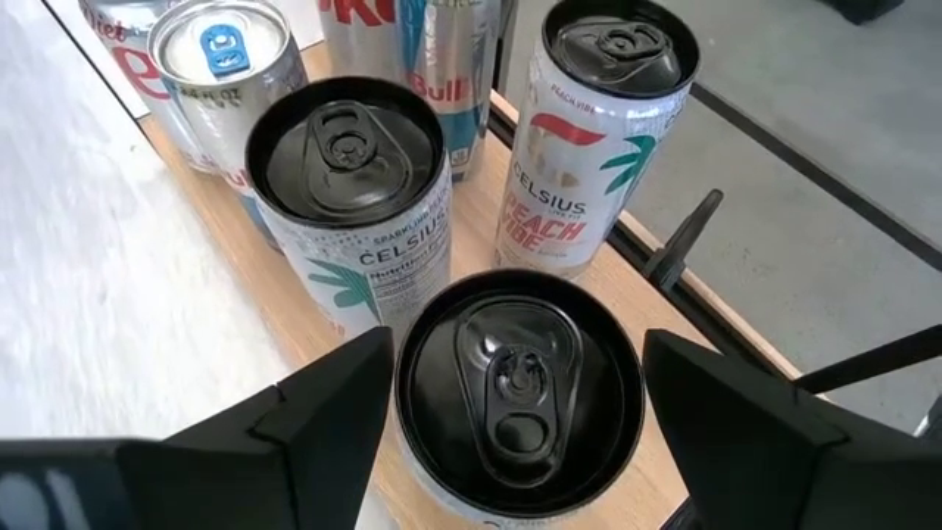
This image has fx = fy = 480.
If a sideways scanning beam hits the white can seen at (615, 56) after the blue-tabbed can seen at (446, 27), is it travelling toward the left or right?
Right
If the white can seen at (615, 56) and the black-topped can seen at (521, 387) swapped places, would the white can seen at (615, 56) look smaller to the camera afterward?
No
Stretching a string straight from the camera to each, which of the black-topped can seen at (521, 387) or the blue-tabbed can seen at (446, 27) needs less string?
The black-topped can
